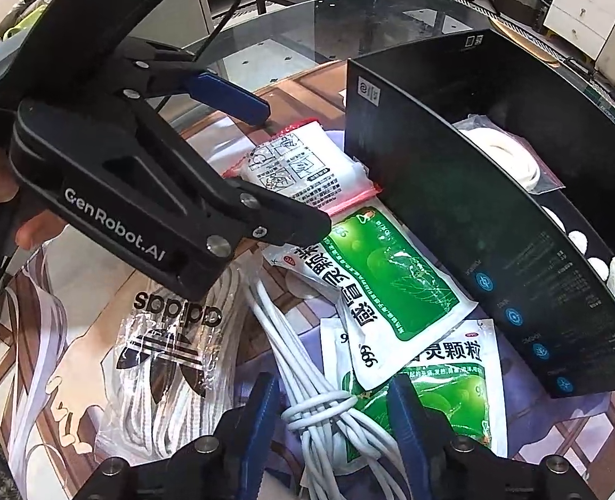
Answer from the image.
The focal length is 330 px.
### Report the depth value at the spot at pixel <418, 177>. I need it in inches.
Approximately 5.3 inches.

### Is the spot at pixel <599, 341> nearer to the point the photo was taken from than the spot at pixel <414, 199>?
Yes.

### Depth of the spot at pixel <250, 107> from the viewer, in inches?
Approximately 7.6 inches.

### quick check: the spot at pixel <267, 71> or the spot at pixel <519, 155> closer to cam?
The spot at pixel <519, 155>.

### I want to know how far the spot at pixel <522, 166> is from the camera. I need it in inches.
Approximately 6.1 inches.

